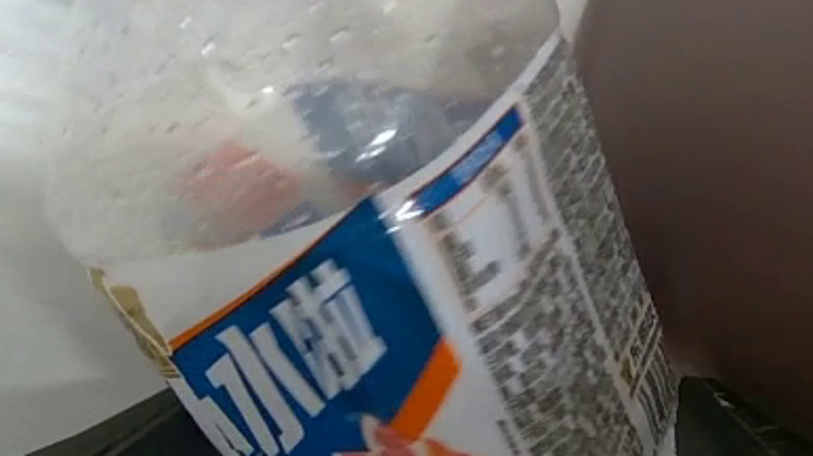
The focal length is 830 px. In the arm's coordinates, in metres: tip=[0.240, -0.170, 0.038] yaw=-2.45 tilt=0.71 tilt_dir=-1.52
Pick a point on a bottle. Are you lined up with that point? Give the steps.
Bottle: pixel (414, 452)
Going straight down, the gripper lands at: (450, 394)
Error right in the image ≈ -0.023 m
Error up in the image ≈ 0.014 m (measured parallel to the ground, though from here the point appears below the landing spot)
Image right, in the arm's axes = (cos(yaw), sin(yaw)) = (cos(-2.45), sin(-2.45)) = (-0.770, -0.638)
Image up, in the arm's axes = (-sin(yaw), cos(yaw)) = (0.638, -0.770)
Move = error right × image right + error up × image up = -0.023 × (-0.770, -0.638) + 0.014 × (0.638, -0.770) = (0.027, 0.004) m
Goal = tip + move = (0.240, -0.170) + (0.027, 0.004) = (0.267, -0.166) m
Length of the move = √(0.027² + 0.004²) = 0.027 m
Lined up (within 0.02 m)? 0.027 ≥ 0.02, so no
